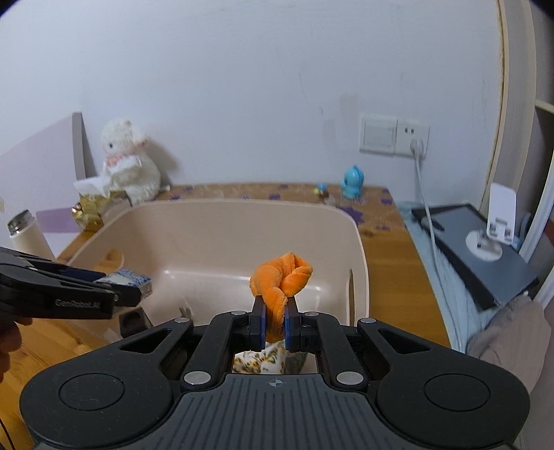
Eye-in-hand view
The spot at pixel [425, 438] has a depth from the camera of 0.033 metres.
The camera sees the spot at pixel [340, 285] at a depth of 0.272 metres.
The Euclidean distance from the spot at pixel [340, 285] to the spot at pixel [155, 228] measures 0.248 metres.
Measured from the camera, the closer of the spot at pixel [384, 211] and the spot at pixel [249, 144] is the spot at pixel [384, 211].
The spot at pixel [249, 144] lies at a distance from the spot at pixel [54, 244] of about 0.793 metres.
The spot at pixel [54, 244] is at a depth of 0.704 metres.
